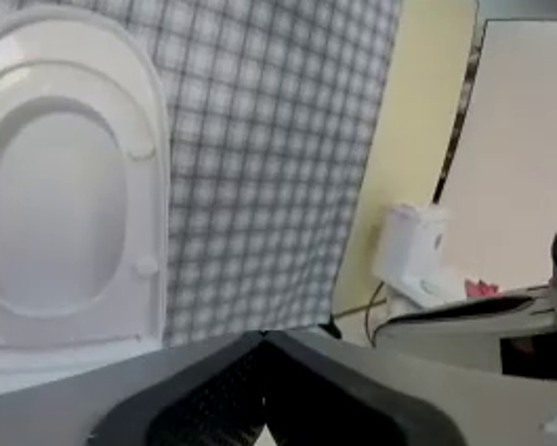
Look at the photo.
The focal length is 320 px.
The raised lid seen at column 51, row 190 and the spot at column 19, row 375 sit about 30 cm from each other.
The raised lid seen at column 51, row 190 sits 42 cm from the camera.
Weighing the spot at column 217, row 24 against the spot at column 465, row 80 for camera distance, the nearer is the spot at column 217, row 24.
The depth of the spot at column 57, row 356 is 43 cm.
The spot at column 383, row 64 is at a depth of 107 cm.
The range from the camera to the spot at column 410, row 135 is 135 cm.
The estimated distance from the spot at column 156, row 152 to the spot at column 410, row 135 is 122 cm.
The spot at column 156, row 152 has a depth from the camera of 46 cm.
